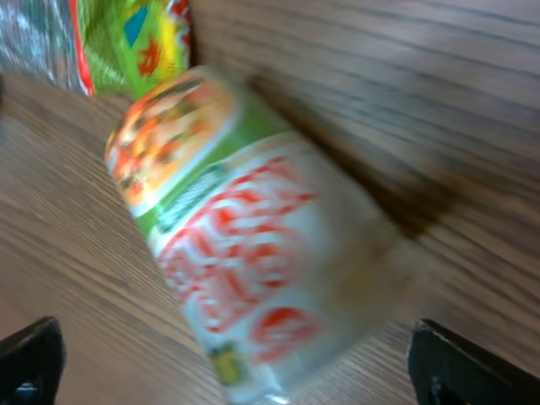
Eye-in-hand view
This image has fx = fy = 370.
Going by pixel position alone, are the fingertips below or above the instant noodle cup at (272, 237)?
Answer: Below.
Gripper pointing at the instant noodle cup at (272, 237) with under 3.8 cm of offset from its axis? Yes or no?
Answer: Yes.
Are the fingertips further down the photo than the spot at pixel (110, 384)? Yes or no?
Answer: No.
